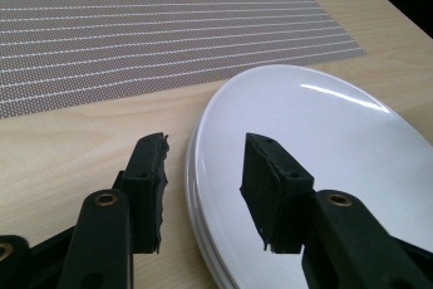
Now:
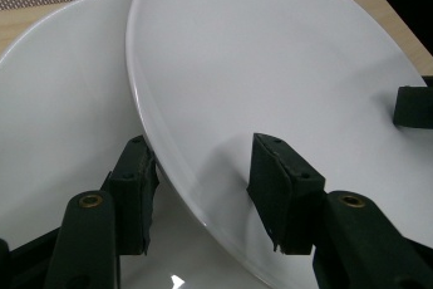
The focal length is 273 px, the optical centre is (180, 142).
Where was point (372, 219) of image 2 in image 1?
on the gripper
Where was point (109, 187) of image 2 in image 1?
on the gripper
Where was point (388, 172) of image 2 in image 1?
out of view
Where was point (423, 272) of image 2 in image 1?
on the gripper
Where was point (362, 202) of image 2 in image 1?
on the gripper
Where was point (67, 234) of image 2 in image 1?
on the gripper
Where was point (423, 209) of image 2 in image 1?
out of view
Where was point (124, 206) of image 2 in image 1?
on the gripper
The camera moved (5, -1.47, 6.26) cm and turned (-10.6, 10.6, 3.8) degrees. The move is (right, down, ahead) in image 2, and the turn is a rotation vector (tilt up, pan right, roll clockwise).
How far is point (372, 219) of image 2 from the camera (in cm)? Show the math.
Same point in image 1: it moves with the camera, so can't triangulate
Depth ≈ 6.4 cm
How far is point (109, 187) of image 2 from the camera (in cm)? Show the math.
Same point in image 1: it moves with the camera, so can't triangulate
Depth ≈ 7.5 cm
